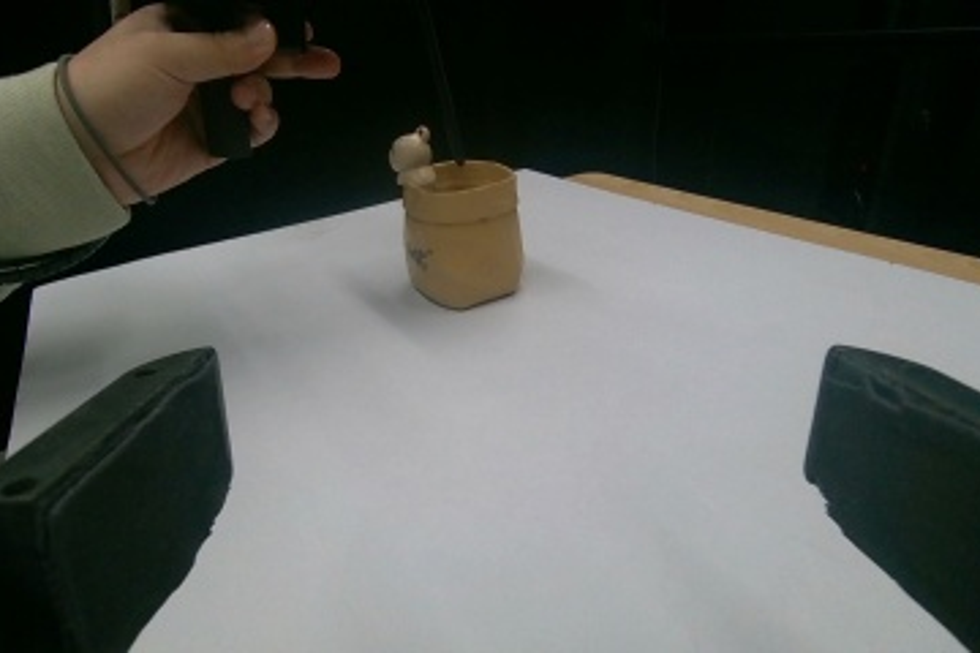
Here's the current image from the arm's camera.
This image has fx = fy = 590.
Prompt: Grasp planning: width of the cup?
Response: 0.070 m.

